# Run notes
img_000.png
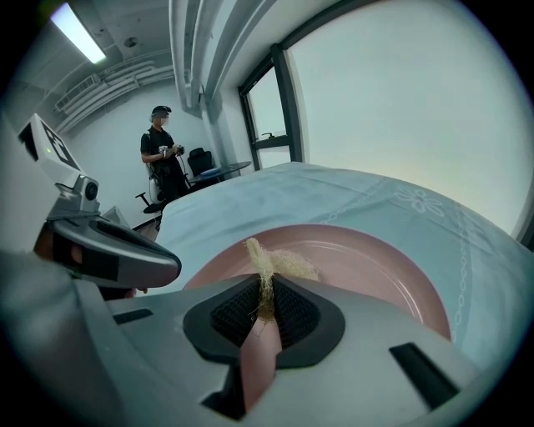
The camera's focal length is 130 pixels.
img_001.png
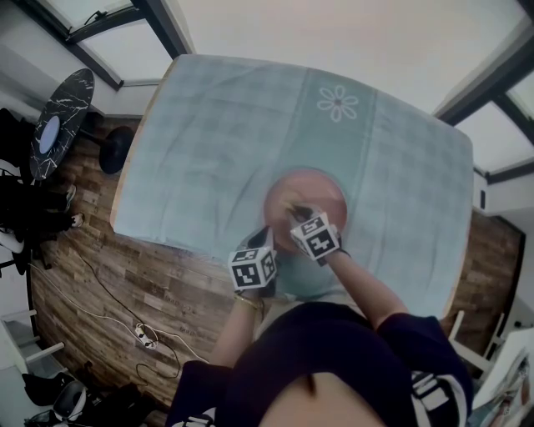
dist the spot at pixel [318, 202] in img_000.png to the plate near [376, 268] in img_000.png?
about 0.196 m

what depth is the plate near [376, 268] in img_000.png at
about 0.111 m

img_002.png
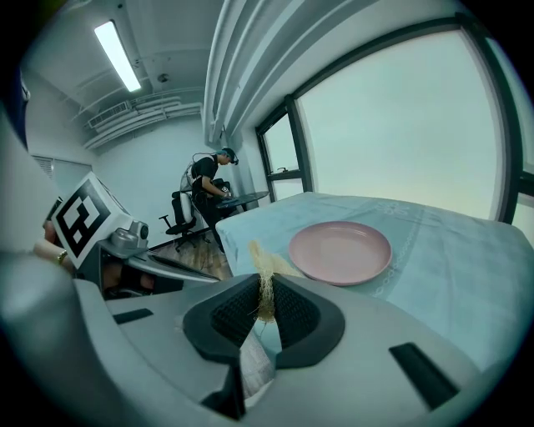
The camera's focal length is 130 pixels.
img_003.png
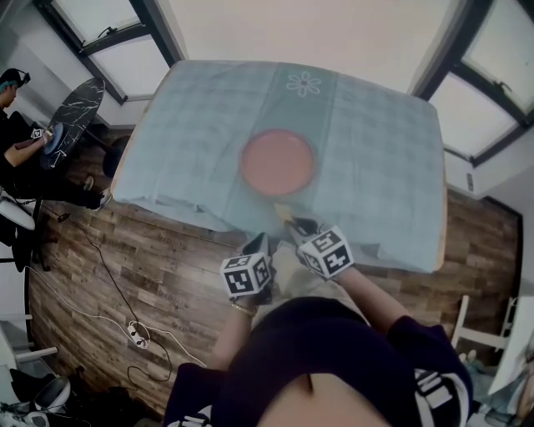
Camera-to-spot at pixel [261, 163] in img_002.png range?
about 2.145 m

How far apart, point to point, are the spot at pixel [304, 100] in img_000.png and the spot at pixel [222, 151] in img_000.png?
about 1.888 m

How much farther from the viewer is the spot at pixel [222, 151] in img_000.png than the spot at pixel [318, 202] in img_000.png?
about 1.975 m

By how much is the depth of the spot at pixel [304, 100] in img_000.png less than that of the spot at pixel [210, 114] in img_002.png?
0.654 m

